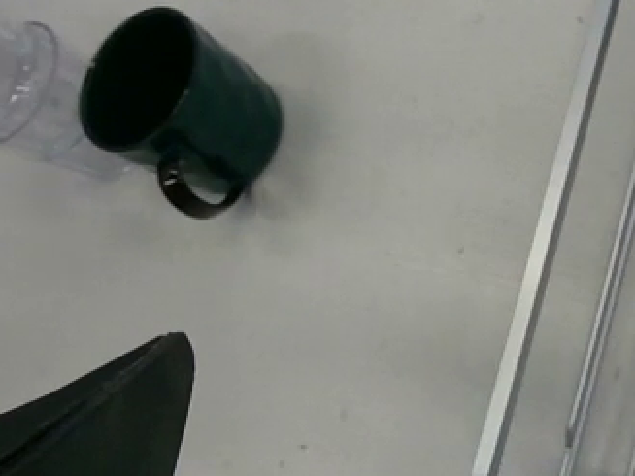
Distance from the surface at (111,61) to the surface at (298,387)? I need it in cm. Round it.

22 cm.

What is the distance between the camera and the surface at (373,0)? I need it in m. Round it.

0.47 m.

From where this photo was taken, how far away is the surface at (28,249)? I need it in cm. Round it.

59 cm.

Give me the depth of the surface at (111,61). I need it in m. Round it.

0.47 m.

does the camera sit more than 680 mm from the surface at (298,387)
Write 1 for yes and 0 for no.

0

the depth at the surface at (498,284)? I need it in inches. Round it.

15 in.

